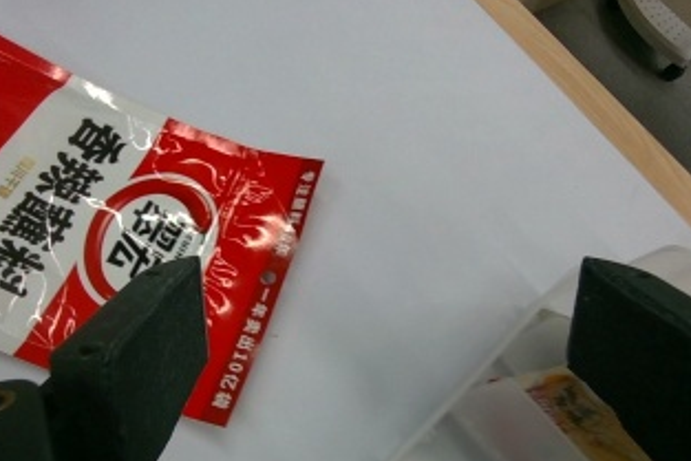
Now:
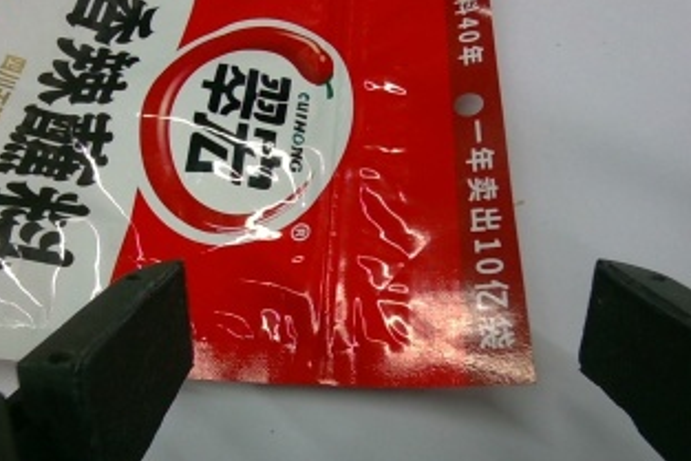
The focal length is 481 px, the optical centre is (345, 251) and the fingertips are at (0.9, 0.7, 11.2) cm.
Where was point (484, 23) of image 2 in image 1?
[296, 233]
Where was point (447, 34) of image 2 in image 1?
[276, 230]
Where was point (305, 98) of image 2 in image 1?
[189, 239]
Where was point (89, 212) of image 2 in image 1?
[43, 269]
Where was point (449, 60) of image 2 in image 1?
[270, 246]
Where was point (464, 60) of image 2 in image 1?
[277, 250]
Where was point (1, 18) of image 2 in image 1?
[29, 130]
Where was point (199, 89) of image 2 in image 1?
[131, 214]
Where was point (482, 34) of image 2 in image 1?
[292, 240]
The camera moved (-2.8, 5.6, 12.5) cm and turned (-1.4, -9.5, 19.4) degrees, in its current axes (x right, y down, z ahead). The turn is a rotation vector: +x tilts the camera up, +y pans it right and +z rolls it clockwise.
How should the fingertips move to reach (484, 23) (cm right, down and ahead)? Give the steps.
In image 1: (296, 233)
Lens distortion: small
Without the rotation = (296, 233) rotated by (1.4, 9.5, -19.4) degrees = (369, 225)
Disparity in y = 225 - 23 = 202 px
Pixels from centre = 225 - 251 = -26 px
Depth = (focal length * move down - pixels from centre * move ahead) / disparity = (481 * 5.6 - (-26) * 12.5) / 202 = (2693.6 - (-325)) / 202 = 3018.6 / 202 = 14.9 cm
Right of the camera = (x - centre x) * depth / focal length = (484 - 345) * 14.9 / 481 = 4.3 cm
Down from the camera = (y - centre y) * depth / focal length = (23 - 251) * 14.9 / 481 = -7.1 cm
From the fingertips = (right, down, depth) - fingertips = (4.3, -7.1, 14.9) - (0.9, 0.7, 11.2) = (3.4, -7.8, 3.7) cm
Would the fingertips close on that exact spot? no
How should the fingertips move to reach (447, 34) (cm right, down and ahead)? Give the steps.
In image 1: (276, 230)
Lens distortion: small
Without the rotation = (276, 230) rotated by (1.4, 9.5, -19.4) degrees = (350, 229)
Disparity in y = 229 - 34 = 195 px
Pixels from centre = 229 - 251 = -22 px
Depth = (focal length * move down - pixels from centre * move ahead) / disparity = (481 * 5.6 - (-22) * 12.5) / 195 = (2693.6 - (-275)) / 195 = 2968.6 / 195 = 15.2 cm
Right of the camera = (x - centre x) * depth / focal length = (447 - 345) * 15.2 / 481 = 3.2 cm
Down from the camera = (y - centre y) * depth / focal length = (34 - 251) * 15.2 / 481 = -6.9 cm
From the fingertips = (right, down, depth) - fingertips = (3.2, -6.9, 15.2) - (0.9, 0.7, 11.2) = (2.3, -7.6, 4.0) cm
Would the fingertips close on that exact spot? no
